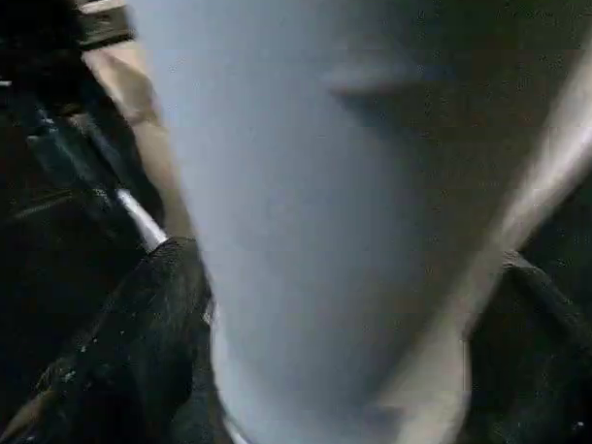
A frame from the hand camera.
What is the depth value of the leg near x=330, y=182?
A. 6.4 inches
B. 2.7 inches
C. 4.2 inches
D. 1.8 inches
D
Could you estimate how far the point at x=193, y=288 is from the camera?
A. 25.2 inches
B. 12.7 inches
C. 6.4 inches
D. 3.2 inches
D
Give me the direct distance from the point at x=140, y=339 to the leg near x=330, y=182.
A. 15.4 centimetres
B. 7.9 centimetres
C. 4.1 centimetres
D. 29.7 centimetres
C
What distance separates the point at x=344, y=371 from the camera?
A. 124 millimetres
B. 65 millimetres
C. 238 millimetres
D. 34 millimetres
B
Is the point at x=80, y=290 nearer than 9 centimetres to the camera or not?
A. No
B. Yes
A
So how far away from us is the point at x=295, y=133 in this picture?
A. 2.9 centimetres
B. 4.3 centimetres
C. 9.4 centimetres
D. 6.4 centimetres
B
